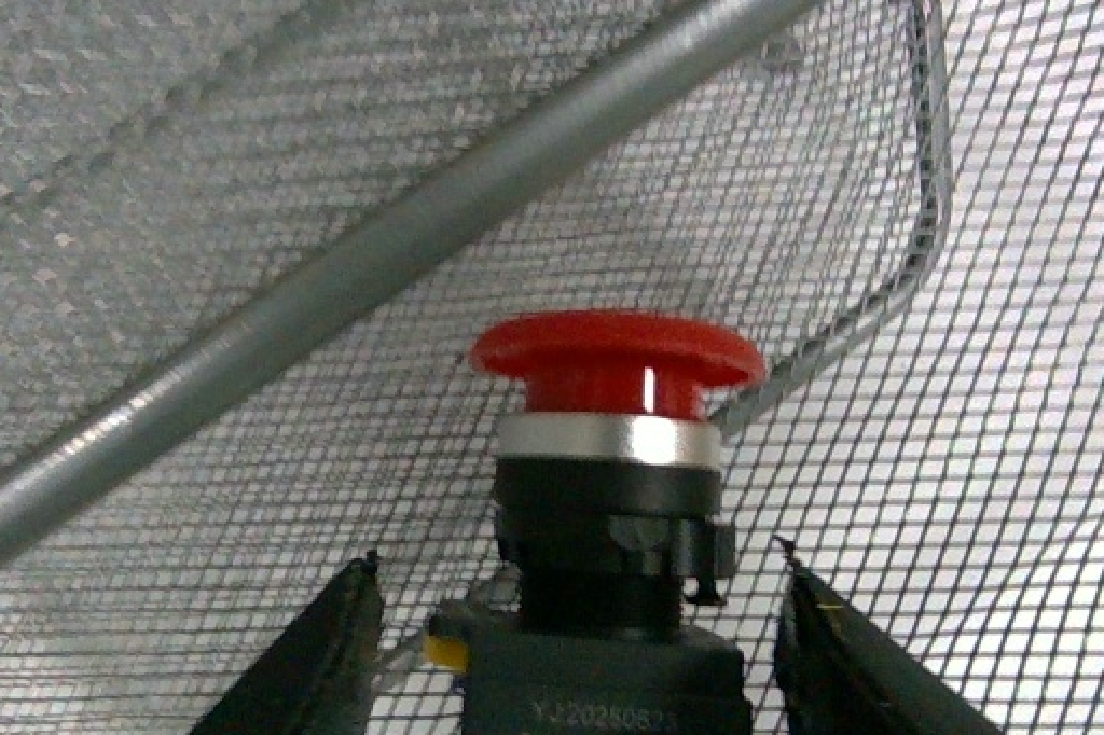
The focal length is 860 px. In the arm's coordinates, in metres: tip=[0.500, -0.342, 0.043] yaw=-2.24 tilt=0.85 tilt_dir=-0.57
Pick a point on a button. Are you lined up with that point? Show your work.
Button: pixel (617, 358)
Where the gripper would land if lowered straight down: (564, 562)
Error right in the picture ≈ 0.006 m
Error up in the picture ≈ 0.019 m
Picture right, in the arm's axes = (cos(yaw), sin(yaw)) = (cos(-2.24), sin(-2.24)) = (-0.620, -0.784)
Picture up, in the arm's axes = (-sin(yaw), cos(yaw)) = (0.784, -0.620)
Move = error right * picture right + error up * picture up = 0.006 * (-0.620, -0.784) + 0.019 * (0.784, -0.620) = (0.011, -0.016) m
Goal = tip + move = (0.500, -0.342) + (0.011, -0.016) = (0.511, -0.358) m
Distance to move = sqrt(0.011^2 + (-0.016)^2) = 0.019 m
Lined up (within 0.02 m)? 0.019 < 0.02, so yes
